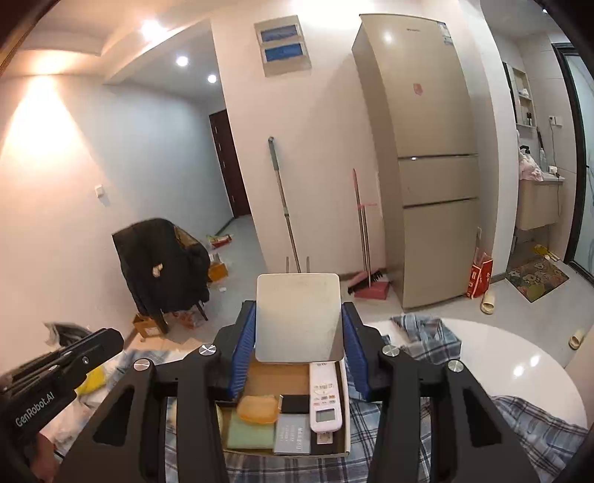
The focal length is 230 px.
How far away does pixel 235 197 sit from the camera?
4.237 m

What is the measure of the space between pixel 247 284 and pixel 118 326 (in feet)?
4.181

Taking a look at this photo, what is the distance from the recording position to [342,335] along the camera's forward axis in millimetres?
106

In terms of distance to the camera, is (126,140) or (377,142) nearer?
(377,142)

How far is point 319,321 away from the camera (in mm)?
109

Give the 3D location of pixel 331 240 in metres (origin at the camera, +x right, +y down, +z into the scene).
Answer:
(0.258, -0.054, 1.671)

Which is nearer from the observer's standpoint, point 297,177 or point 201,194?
point 297,177

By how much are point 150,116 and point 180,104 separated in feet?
2.962

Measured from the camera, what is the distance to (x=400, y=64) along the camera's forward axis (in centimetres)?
73.9

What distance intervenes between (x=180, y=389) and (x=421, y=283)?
143.5cm

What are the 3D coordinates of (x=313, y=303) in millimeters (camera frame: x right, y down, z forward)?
(9, 28, 113)

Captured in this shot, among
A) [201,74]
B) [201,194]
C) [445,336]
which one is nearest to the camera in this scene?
[445,336]

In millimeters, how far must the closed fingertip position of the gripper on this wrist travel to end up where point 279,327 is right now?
23

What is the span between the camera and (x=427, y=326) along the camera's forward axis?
13.42 inches

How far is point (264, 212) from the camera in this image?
162.3cm

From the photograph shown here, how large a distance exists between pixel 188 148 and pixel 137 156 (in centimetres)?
117.8

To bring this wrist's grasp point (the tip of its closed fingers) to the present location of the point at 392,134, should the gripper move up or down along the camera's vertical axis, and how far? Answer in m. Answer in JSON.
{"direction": "up", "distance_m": 0.584}

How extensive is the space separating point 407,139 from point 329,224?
847mm

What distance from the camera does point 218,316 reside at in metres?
1.696

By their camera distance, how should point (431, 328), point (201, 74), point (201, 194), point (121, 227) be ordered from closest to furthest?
point (431, 328) < point (121, 227) < point (201, 74) < point (201, 194)

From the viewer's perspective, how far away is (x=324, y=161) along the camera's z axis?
1.445 meters

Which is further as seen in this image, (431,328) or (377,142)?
(377,142)

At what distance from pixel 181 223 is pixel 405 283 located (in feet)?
8.594

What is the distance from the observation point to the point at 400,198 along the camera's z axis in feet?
3.527

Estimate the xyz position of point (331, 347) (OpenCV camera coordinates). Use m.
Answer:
(0.017, 0.049, 0.104)

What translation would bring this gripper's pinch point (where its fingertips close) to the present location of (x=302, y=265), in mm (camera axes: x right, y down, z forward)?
(47, 94, 1641)

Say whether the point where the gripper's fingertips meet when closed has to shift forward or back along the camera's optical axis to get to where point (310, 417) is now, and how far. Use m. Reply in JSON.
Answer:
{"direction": "forward", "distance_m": 0.116}
